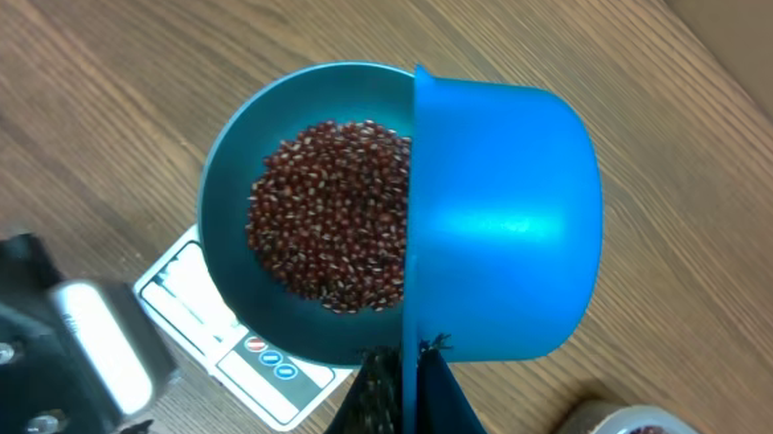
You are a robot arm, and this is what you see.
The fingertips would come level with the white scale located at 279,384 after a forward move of 16 centimetres.
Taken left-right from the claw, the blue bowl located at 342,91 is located 5 centimetres to the left.
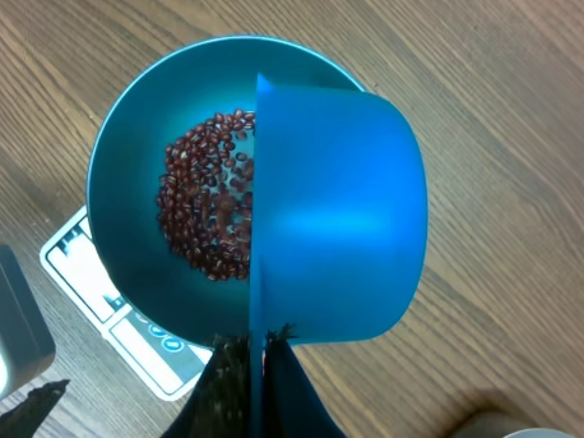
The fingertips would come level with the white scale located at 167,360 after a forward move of 16 centimetres.
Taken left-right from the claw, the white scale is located 7 centimetres to the left.
